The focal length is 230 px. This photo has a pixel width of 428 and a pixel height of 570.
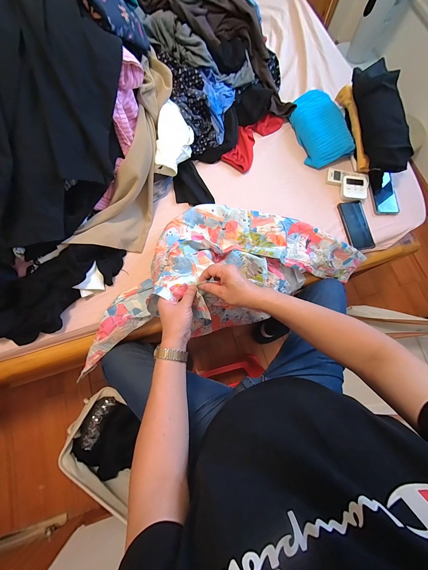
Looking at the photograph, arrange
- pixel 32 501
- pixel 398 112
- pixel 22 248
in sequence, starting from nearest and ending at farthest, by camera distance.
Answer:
pixel 22 248 → pixel 398 112 → pixel 32 501

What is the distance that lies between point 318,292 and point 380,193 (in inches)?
16.85

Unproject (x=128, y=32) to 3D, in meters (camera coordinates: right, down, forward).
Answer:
(-0.198, -0.586, 0.534)

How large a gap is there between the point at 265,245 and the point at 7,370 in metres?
0.764

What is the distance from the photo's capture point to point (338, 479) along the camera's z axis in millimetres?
231

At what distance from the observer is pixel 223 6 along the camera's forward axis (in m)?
0.746

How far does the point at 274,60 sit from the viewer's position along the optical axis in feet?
2.787

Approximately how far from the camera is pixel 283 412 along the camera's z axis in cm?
33.6

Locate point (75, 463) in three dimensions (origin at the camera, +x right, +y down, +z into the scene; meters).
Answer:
(-0.505, 0.650, 0.838)

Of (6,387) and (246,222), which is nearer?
(246,222)

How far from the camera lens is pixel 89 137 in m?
0.508

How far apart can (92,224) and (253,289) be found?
0.463 m

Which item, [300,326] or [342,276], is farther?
[342,276]

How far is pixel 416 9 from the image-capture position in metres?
1.139

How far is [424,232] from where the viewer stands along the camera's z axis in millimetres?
1323

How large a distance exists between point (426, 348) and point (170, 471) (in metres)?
1.131

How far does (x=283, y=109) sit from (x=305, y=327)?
2.618ft

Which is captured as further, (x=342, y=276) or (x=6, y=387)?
(x=6, y=387)

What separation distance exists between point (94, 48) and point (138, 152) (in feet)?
0.630

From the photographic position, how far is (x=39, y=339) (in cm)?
62.1

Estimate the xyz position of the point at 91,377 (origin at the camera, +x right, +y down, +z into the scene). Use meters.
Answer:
(-0.558, 0.422, 1.049)

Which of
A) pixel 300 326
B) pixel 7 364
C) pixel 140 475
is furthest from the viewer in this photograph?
pixel 7 364

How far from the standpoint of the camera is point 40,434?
98.7cm
